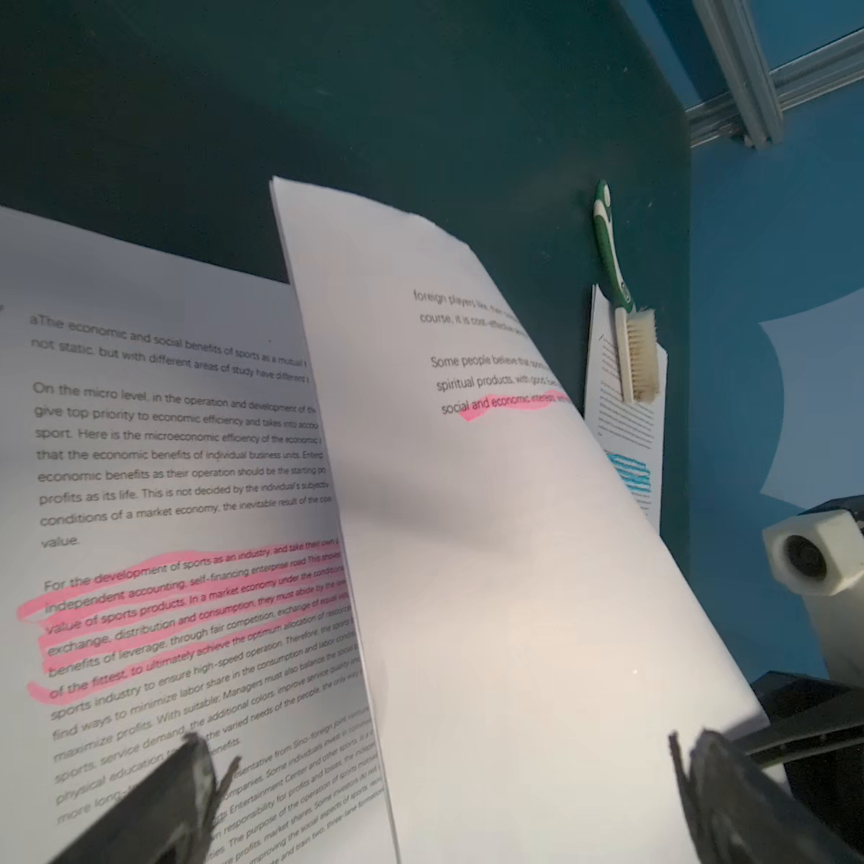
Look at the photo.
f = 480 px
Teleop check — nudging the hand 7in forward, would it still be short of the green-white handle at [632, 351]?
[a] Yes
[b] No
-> [a]
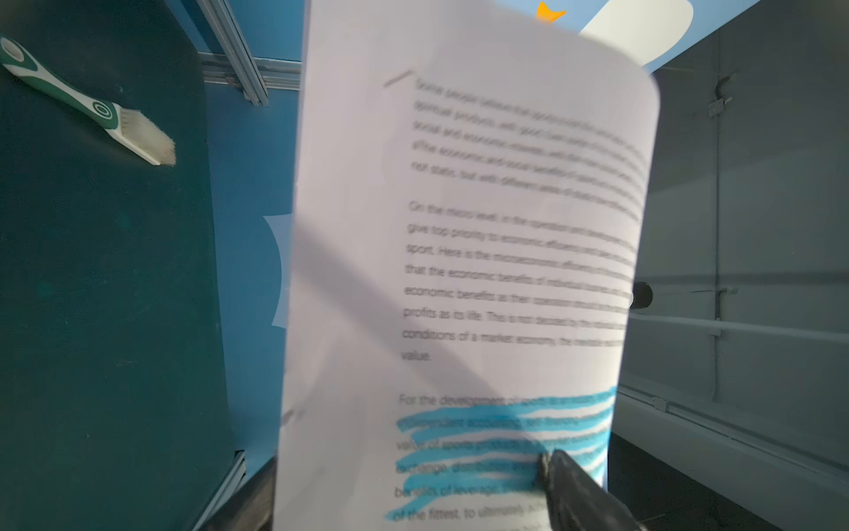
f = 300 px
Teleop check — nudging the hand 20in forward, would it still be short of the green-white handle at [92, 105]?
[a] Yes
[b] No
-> [b]
